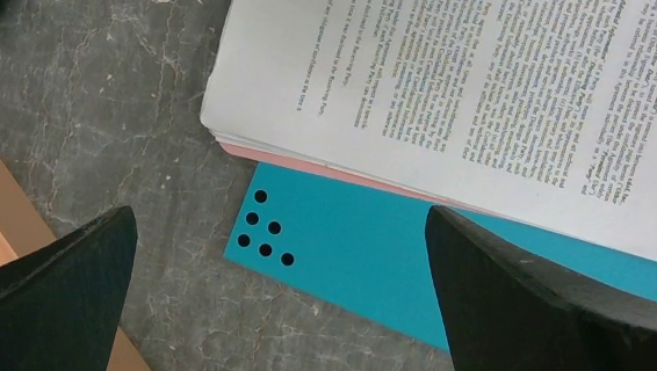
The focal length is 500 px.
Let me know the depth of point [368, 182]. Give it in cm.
around 30.6 cm
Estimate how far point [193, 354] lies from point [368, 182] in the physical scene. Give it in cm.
around 17.6 cm
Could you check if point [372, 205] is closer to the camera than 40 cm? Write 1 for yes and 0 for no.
1
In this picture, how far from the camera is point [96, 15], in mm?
around 311 mm
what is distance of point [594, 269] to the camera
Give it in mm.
around 306 mm
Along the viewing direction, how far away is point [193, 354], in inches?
around 13.9 in
